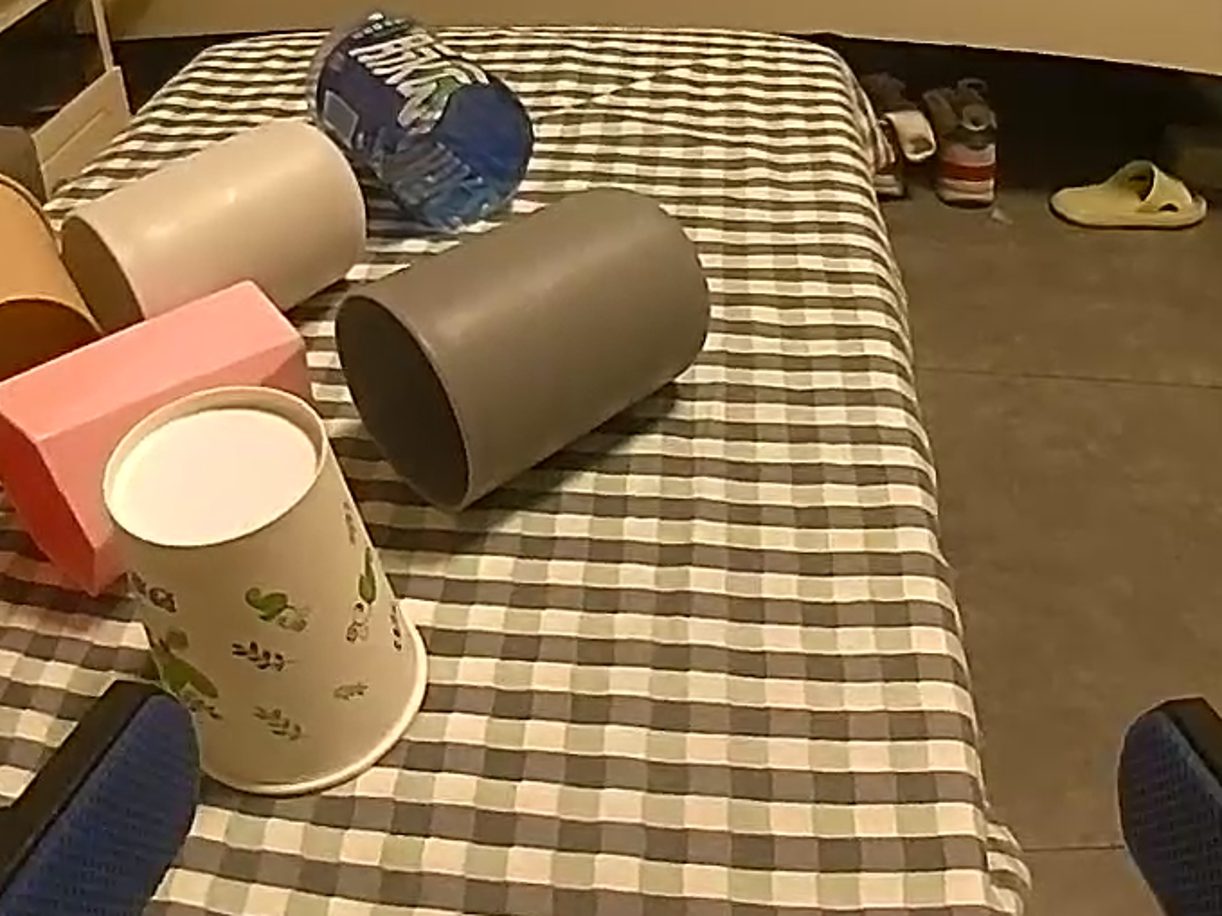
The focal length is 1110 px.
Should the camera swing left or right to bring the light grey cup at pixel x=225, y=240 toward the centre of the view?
left
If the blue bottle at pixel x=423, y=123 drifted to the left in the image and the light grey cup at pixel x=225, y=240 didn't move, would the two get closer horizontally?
yes
